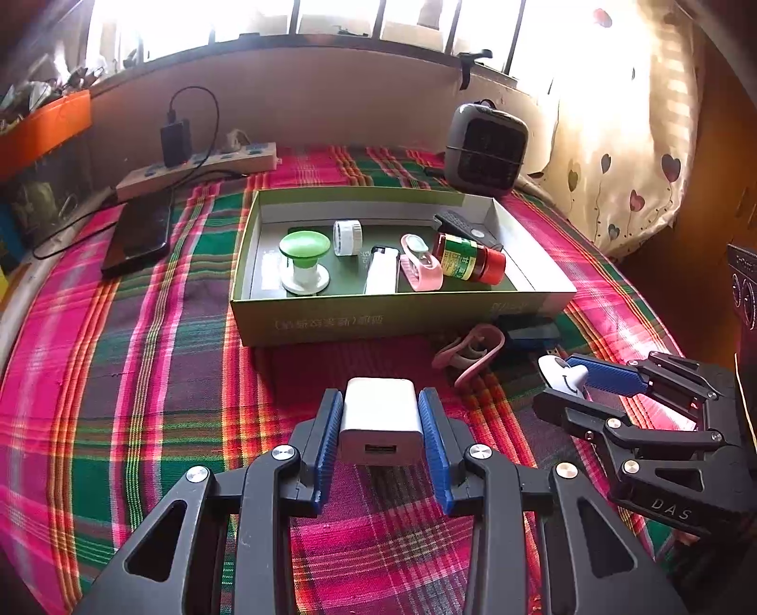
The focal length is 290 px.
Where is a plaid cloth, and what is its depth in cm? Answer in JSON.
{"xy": [130, 383], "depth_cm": 12.7}
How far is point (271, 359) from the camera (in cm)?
15.7
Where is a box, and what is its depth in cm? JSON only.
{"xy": [269, 317], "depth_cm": 14.2}
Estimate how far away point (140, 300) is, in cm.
16.8
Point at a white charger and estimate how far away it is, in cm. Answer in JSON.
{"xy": [382, 432], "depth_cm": 9.9}
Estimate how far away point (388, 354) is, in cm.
17.1
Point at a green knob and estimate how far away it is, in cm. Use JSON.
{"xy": [303, 246], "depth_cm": 17.5}
